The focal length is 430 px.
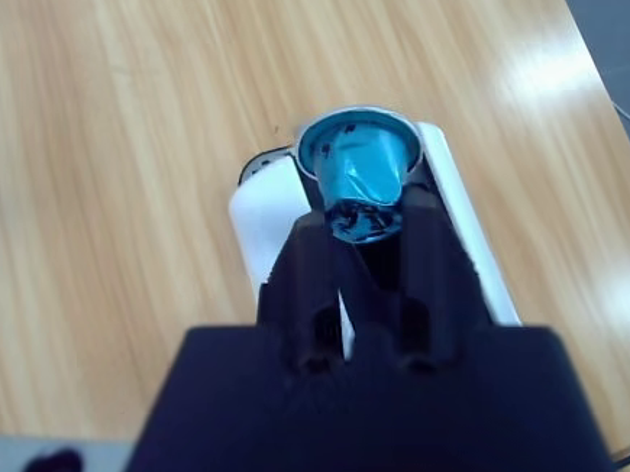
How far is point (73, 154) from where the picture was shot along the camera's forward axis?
0.363 m

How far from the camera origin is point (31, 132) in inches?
14.25

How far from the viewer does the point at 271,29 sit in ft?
1.325

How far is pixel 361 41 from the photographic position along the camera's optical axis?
41.3 centimetres

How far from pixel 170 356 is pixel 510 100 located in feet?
1.290

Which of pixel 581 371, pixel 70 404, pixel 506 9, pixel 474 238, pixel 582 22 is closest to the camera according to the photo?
pixel 474 238

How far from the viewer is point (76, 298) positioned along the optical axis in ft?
1.123

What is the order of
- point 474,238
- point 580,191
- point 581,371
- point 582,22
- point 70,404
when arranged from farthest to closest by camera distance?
point 582,22
point 580,191
point 581,371
point 70,404
point 474,238

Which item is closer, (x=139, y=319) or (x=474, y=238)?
(x=474, y=238)

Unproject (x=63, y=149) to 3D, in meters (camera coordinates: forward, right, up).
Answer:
(0.362, -0.197, 0.068)

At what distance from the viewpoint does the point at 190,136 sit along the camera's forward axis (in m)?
0.376

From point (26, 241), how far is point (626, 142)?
1.854 ft

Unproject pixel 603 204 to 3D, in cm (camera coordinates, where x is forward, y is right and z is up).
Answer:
(41.0, 29.6, 3.2)

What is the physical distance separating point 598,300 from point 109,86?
481 mm

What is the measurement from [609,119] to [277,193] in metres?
0.445

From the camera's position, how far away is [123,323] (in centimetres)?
34.3

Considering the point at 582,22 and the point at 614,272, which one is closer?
the point at 614,272

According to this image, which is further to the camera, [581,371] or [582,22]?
[582,22]

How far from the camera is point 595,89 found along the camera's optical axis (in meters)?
0.436

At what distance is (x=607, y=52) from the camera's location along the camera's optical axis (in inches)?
55.09

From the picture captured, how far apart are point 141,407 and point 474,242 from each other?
28.3cm

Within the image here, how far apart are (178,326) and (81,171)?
0.144 metres

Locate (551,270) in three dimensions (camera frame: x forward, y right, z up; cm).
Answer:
(39.0, 22.6, -3.3)
